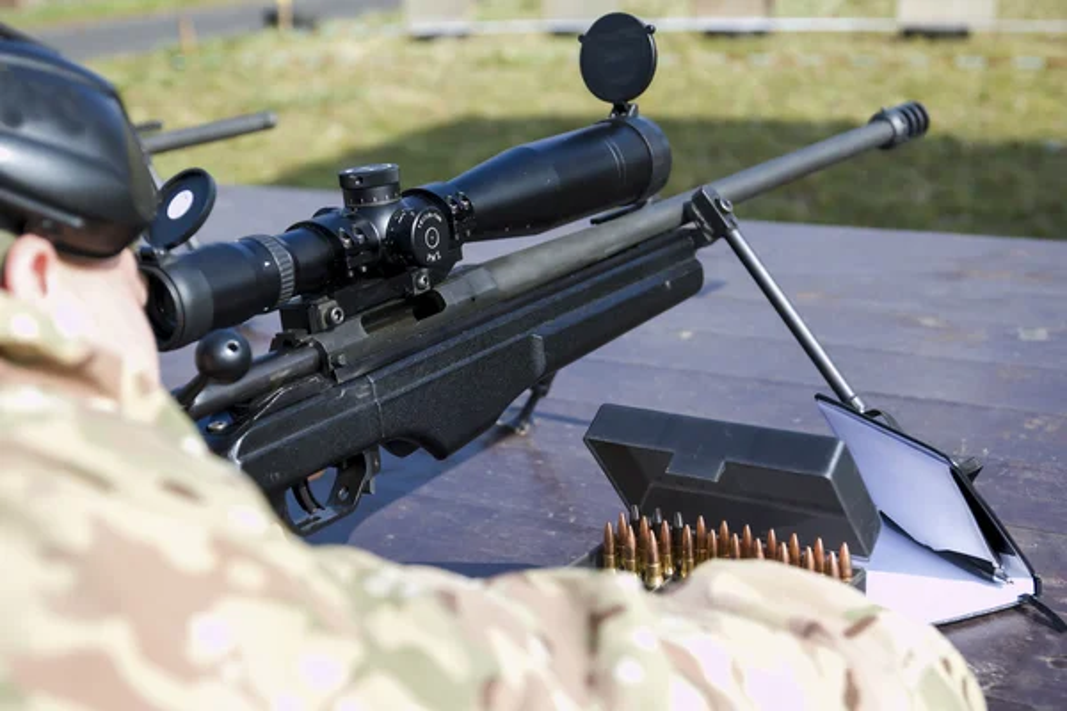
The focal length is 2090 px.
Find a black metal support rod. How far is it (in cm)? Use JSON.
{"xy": [794, 320], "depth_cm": 151.1}
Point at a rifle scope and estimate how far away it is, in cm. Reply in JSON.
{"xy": [404, 228], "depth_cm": 127.6}
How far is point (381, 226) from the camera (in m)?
1.288
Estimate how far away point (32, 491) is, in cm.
84.7
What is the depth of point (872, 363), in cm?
179.3
